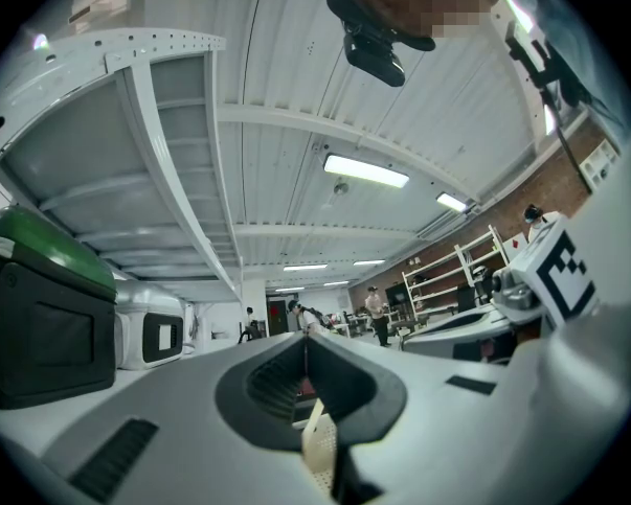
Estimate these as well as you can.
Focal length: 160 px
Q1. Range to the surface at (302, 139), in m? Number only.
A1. 1.527

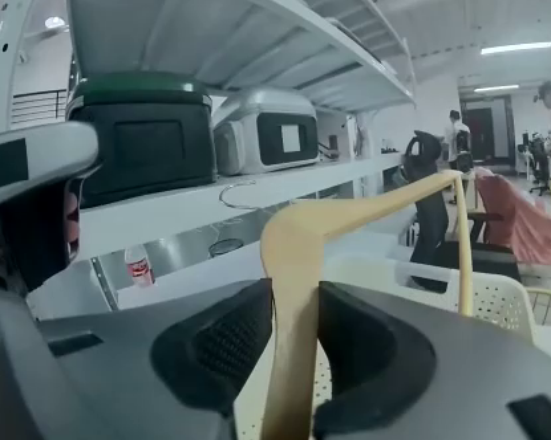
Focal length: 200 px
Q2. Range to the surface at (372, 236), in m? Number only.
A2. 0.968

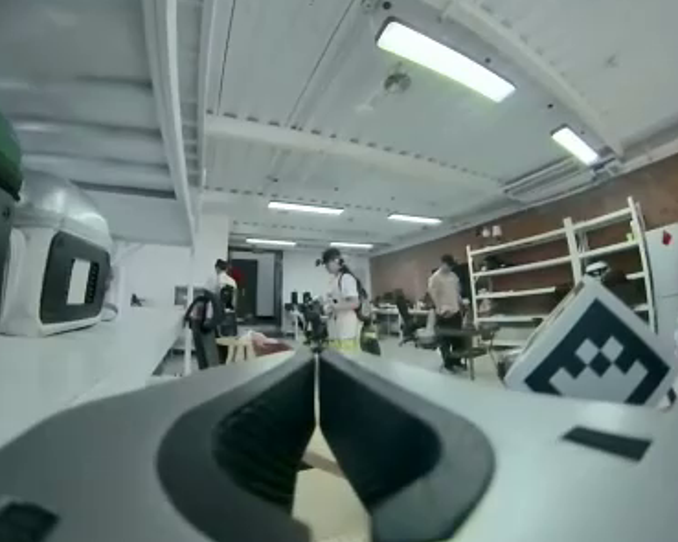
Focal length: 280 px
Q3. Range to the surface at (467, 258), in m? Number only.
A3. 5.327

